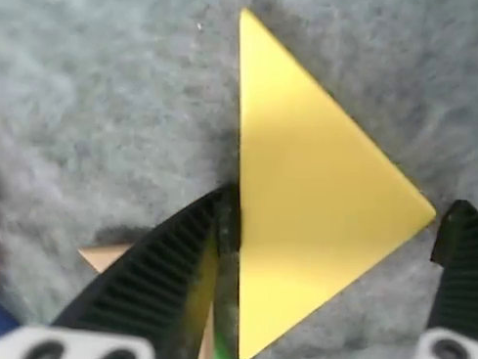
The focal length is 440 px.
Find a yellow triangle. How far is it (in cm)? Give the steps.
Pixel: (327, 206)
Opposite edges: (241, 185), (413, 186)
Apparent size = √((413 − 241)² + (186 − 185)²) = 172 px
Physical size ≈ 4.3 cm
Depth = focal length × physical size ÷ apparent size = 440 × 4.3 ÷ 172 = 11.0 cm
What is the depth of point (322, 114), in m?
0.103
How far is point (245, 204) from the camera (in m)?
0.112
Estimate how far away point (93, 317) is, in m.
0.079
